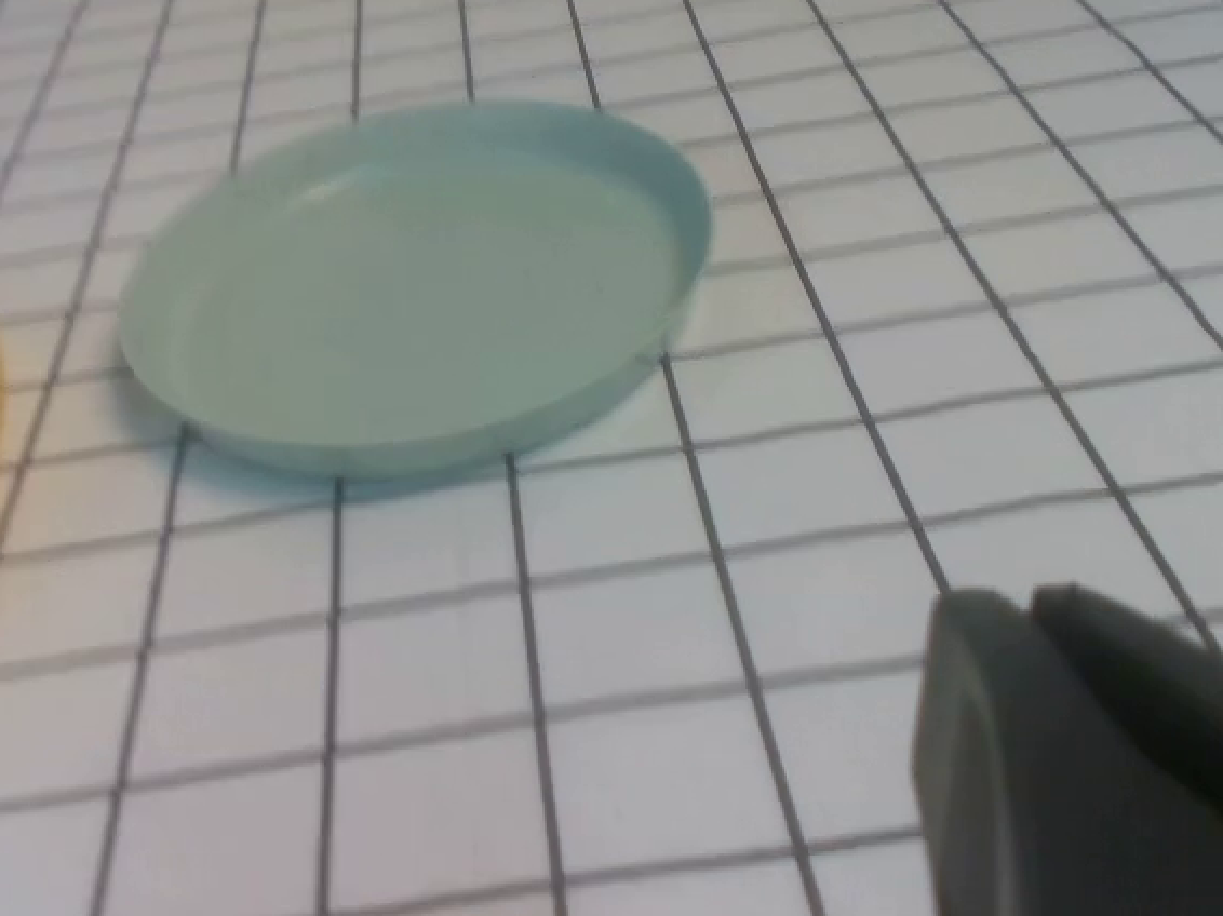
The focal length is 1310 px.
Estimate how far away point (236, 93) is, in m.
0.571
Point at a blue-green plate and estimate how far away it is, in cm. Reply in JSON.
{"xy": [418, 292], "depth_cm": 42.5}
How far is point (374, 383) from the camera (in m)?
0.393
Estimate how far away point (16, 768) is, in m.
0.311
